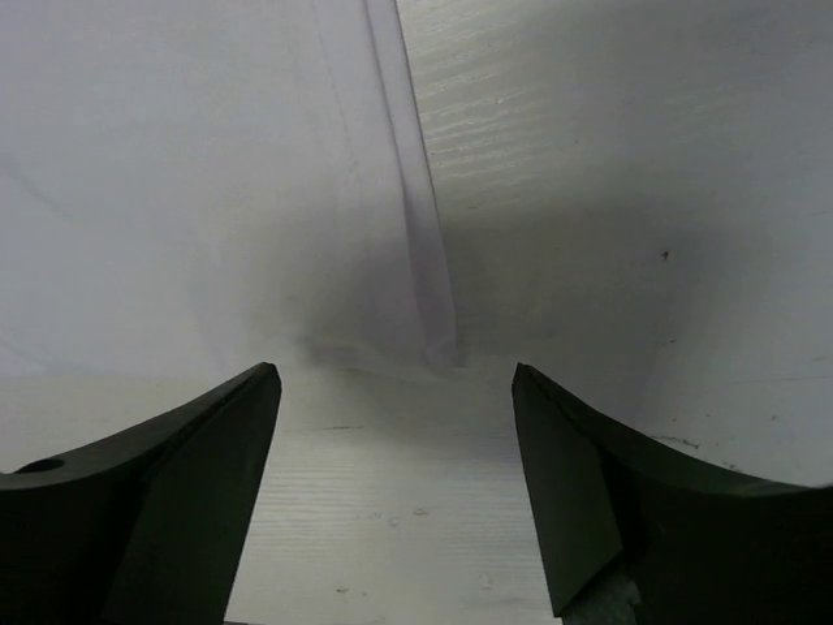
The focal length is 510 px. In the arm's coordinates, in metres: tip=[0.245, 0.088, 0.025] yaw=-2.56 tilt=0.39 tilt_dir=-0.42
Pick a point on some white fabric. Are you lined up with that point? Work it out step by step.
White fabric: at (218, 207)
Spot straight below the gripper: (407, 348)
Error right in the image ≈ -0.055 m
Error up in the image ≈ 0.043 m
Image right, in the arm's axes = (cos(yaw), sin(yaw)) = (cos(-2.56), sin(-2.56)) = (-0.836, -0.549)
Image up, in the arm's axes = (-sin(yaw), cos(yaw)) = (0.549, -0.836)
Move = error right × image right + error up × image up = -0.055 × (-0.836, -0.549) + 0.043 × (0.549, -0.836) = (0.070, -0.006) m
New position = tip + move = (0.245, 0.088) + (0.070, -0.006) = (0.315, 0.082) m
Length of the move = √(0.070² + (-0.006)²) = 0.070 m
Lined up (within 0.02 m)? 0.070 ≥ 0.02, so no
